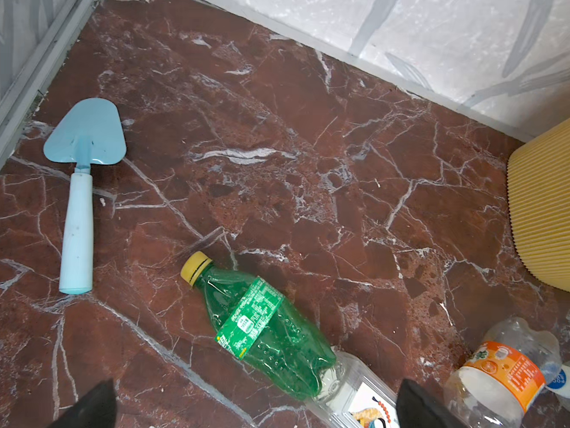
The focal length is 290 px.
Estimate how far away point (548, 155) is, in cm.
37.0
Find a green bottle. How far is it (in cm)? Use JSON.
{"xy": [270, 337], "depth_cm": 26.0}
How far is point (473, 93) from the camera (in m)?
0.45
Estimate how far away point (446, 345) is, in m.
0.34
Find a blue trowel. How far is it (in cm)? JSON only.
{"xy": [85, 141], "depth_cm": 27.8}
